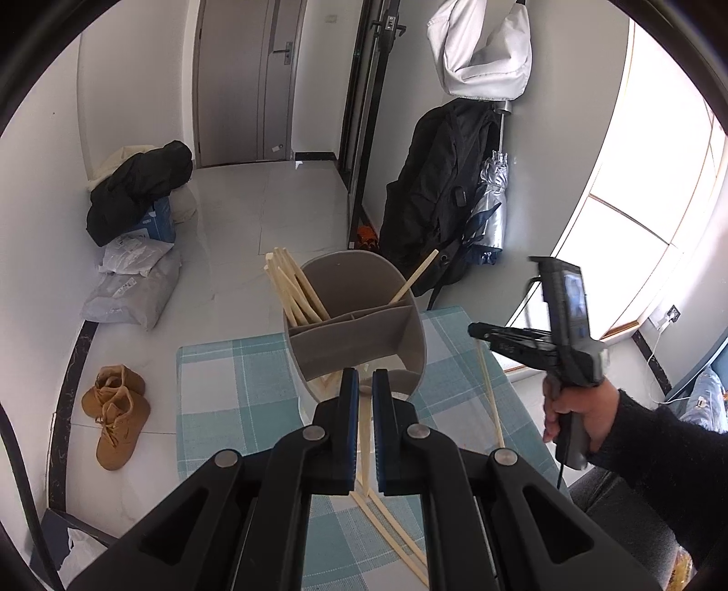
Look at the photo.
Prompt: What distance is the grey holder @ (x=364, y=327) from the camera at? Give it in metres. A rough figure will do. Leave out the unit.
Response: 0.23

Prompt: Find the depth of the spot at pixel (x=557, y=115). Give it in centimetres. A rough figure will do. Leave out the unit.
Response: 30

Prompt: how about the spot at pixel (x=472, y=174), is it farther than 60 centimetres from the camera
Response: no

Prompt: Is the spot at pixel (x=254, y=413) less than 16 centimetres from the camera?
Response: no

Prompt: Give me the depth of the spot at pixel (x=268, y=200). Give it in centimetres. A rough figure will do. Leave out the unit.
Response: 157

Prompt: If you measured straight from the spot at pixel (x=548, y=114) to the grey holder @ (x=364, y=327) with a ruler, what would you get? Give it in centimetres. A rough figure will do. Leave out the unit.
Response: 49

